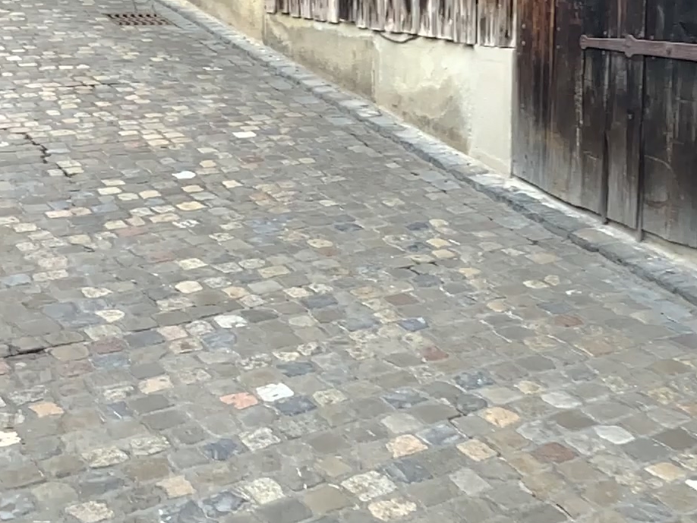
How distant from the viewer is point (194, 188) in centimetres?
488

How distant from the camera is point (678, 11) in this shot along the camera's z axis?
3919 millimetres

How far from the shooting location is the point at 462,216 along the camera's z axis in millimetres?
4671

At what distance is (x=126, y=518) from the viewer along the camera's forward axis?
8.51ft

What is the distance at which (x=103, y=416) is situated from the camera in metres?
3.03

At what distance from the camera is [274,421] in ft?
9.90

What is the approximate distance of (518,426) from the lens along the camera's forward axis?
3.02 m

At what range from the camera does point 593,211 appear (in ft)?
15.1

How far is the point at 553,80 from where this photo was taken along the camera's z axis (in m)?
4.66
